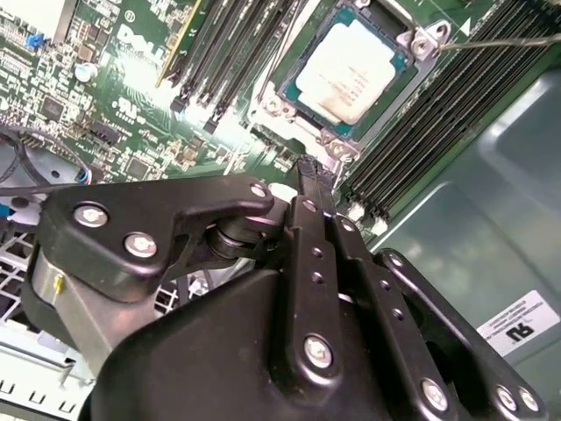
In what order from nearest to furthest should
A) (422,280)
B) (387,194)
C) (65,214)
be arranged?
(65,214), (422,280), (387,194)

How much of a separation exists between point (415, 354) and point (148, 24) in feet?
0.638

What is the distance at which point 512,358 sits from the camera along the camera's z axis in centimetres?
13.5

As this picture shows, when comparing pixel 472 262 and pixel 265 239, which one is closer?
pixel 265 239

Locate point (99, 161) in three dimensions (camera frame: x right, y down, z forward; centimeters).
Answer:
(-11.6, -3.0, 22.4)

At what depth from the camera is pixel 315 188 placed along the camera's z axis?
14.5 cm

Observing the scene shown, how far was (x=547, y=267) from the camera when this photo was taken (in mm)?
140

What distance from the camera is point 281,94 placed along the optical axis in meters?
0.195

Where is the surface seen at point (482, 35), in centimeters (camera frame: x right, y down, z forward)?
(10.7, -9.1, 18.0)

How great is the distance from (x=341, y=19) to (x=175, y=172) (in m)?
0.133

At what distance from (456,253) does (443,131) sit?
74mm

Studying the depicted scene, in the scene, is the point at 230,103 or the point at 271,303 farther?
the point at 230,103

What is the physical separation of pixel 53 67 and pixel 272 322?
202 mm

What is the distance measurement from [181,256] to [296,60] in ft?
0.442

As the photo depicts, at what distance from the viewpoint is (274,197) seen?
5.08 inches

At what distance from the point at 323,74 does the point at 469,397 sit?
15.8 centimetres

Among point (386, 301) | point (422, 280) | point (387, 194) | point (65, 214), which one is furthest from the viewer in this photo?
point (387, 194)

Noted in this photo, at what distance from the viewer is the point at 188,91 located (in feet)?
0.620

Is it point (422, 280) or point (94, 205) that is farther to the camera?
point (422, 280)

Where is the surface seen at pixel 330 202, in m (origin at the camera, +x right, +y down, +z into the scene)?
(0.020, -0.003, 0.139)

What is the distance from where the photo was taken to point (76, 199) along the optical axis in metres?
0.072

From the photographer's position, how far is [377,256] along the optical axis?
121 millimetres

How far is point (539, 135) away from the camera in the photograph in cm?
17.9
